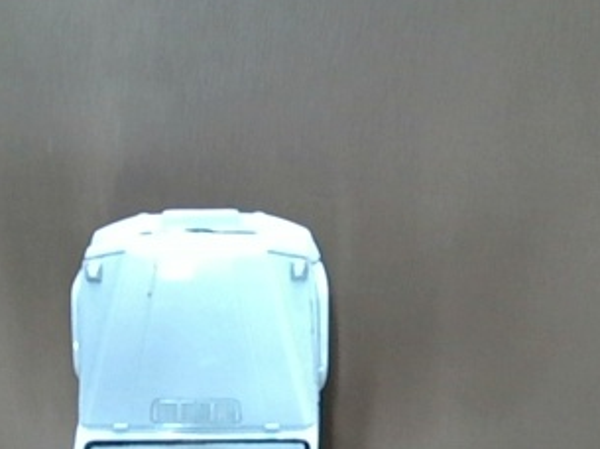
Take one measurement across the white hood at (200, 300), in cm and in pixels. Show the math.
Real size ≈ 4.1 cm
Endpoints: (200, 211), (200, 432)
Size in the image = 432 - 211 = 221 px
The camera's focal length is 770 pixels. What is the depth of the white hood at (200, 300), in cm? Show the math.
Distance from the camera = focal length · real size / size in the image = 770 · 4.1 / 221 = 14.3 cm
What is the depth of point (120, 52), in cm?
16.8
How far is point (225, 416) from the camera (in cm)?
13.8
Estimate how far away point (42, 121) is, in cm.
17.0
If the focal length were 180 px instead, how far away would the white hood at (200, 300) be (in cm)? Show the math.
Distance from the camera = focal length · real size / size in the image = 180 · 4.1 / 221 = 3.3 cm
